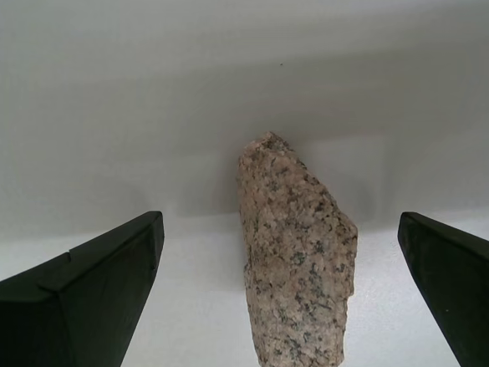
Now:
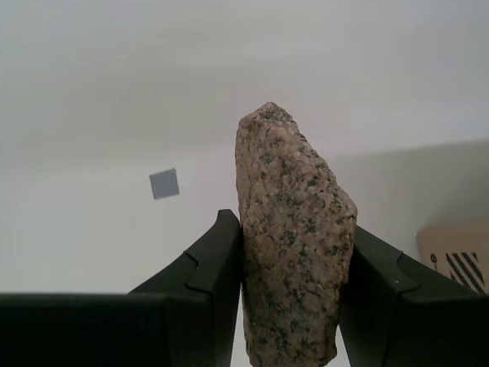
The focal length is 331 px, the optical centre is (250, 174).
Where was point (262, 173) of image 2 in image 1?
moved
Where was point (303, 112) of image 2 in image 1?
out of view
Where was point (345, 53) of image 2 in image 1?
out of view
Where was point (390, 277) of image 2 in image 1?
on the gripper
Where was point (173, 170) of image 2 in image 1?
out of view
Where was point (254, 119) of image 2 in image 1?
moved
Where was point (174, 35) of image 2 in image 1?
out of view
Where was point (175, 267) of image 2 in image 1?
on the gripper
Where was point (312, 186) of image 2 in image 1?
moved
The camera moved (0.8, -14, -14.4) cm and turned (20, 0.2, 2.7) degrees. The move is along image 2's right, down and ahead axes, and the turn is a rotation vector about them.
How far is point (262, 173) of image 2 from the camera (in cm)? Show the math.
Match in image 1: it moved, so can't triangulate
Depth by eye ≈ 8.5 cm
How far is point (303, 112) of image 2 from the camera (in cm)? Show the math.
Match in image 1: out of view, so can't triangulate
Depth by eye ≈ 31.0 cm
